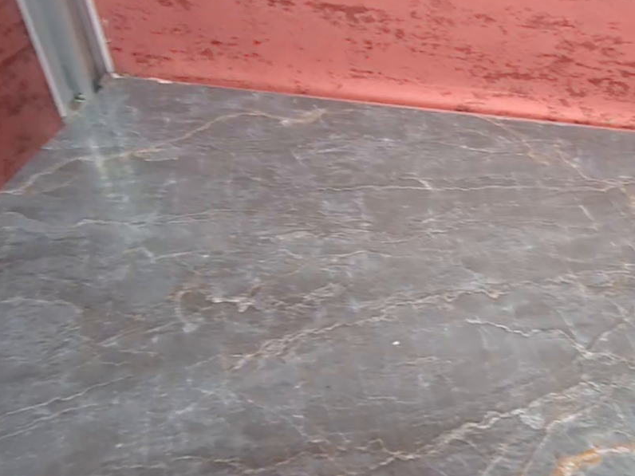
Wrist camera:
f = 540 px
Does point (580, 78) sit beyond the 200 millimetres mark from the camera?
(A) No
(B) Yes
B
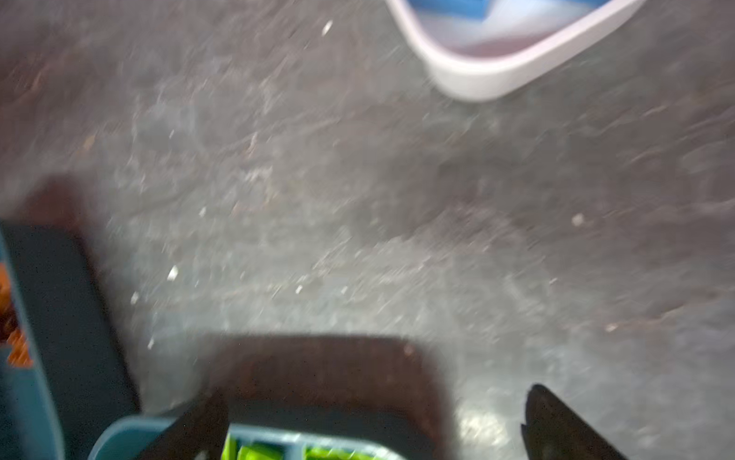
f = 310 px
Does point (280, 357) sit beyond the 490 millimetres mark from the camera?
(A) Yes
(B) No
B
